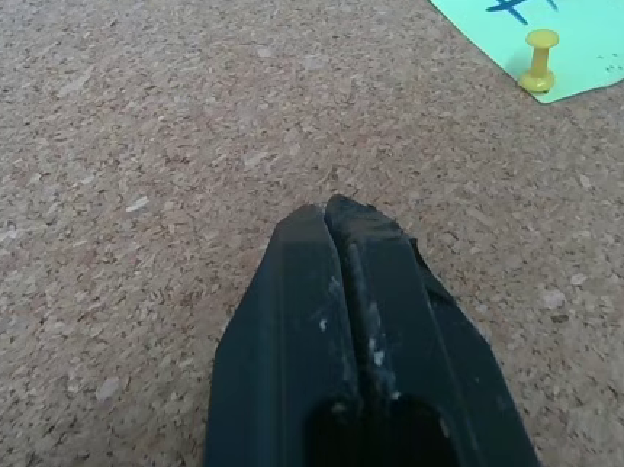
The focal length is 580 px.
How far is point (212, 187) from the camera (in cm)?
11.4
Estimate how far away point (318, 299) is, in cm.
6.8
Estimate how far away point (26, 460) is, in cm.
8.1
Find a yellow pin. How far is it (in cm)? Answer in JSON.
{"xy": [537, 80], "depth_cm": 13.3}
